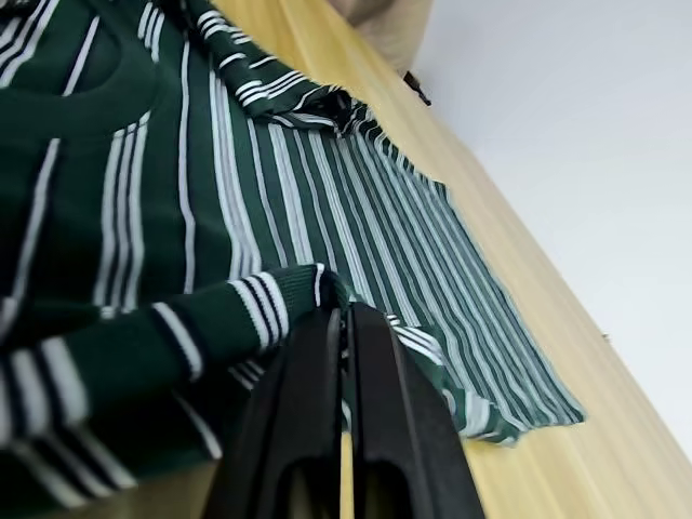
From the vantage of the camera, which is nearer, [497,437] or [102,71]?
[102,71]

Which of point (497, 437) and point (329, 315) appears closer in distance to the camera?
point (329, 315)

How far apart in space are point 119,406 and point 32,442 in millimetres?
18

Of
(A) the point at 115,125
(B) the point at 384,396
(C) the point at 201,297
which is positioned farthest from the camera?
(A) the point at 115,125

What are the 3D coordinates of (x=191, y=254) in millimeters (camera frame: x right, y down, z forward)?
(-53, -8, 113)

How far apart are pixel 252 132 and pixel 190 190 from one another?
81 millimetres

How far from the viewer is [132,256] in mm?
98

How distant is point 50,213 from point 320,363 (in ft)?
0.299

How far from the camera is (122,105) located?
0.136 meters

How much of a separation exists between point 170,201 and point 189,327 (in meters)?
0.062

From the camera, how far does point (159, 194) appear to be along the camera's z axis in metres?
0.119

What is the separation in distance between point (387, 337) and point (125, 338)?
0.198 ft

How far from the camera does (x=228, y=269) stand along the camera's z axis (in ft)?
0.392

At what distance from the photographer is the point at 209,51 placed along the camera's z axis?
0.683 feet

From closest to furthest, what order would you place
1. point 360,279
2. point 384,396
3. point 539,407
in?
point 384,396, point 360,279, point 539,407

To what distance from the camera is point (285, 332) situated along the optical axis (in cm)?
8.9

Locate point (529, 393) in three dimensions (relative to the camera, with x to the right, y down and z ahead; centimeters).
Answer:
(14.7, 9.1, 26.3)

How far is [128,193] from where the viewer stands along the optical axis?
4.35 inches

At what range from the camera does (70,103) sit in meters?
0.119

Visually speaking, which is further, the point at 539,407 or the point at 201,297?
the point at 539,407

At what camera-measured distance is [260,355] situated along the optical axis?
8.9cm

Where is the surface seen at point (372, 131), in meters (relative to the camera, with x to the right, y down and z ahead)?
(0.027, -0.153, 0.341)

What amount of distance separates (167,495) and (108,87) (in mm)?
154
